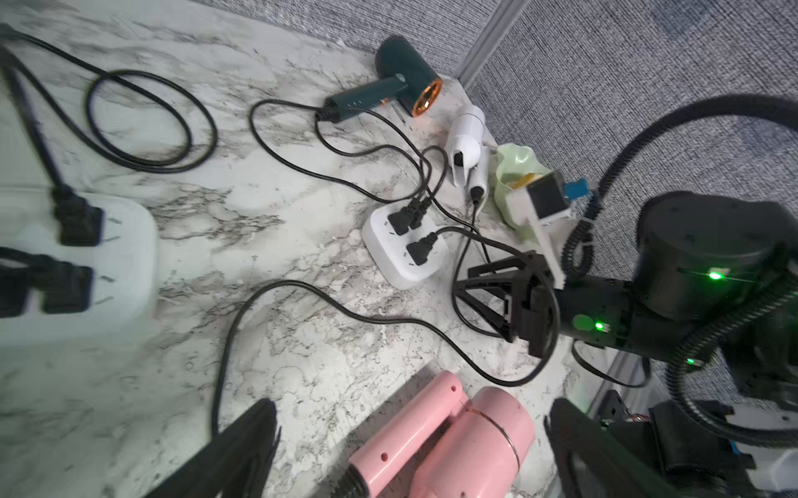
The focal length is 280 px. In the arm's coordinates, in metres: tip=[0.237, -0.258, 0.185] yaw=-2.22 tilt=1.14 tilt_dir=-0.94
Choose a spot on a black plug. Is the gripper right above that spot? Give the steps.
Black plug: pixel (79, 216)
Where the gripper would land: (288, 433)
Gap right in the picture ≈ -0.158 m
Gap up in the picture ≈ 0.102 m
Picture right, in the arm's axes = (cos(yaw), sin(yaw)) = (cos(-2.22), sin(-2.22)) = (-0.605, -0.797)
Picture up, in the arm's axes = (-sin(yaw), cos(yaw)) = (0.797, -0.605)
Move = gap right × picture right + gap up × picture up = -0.158 × (-0.605, -0.797) + 0.102 × (0.797, -0.605) = (0.177, 0.064) m
New position = tip + move = (0.237, -0.258) + (0.177, 0.064) = (0.414, -0.194) m
Length of the move = √(0.177² + 0.064²) = 0.188 m
Lined up (within 0.02 m)? 0.188 ≥ 0.02, so no
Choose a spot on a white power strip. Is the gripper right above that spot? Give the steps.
White power strip: pixel (386, 244)
Where the gripper would land: (288, 433)
Gap right in the picture ≈ 0.060 m
Gap up in the picture ≈ 0.170 m
Picture right, in the arm's axes = (cos(yaw), sin(yaw)) = (cos(-2.22), sin(-2.22)) = (-0.605, -0.797)
Picture up, in the arm's axes = (-sin(yaw), cos(yaw)) = (0.797, -0.605)
Move = gap right × picture right + gap up × picture up = 0.060 × (-0.605, -0.797) + 0.170 × (0.797, -0.605) = (0.099, -0.151) m
New position = tip + move = (0.237, -0.258) + (0.099, -0.151) = (0.336, -0.409) m
Length of the move = √(0.099² + (-0.151)²) = 0.181 m
Lined up (within 0.02 m)? 0.181 ≥ 0.02, so no
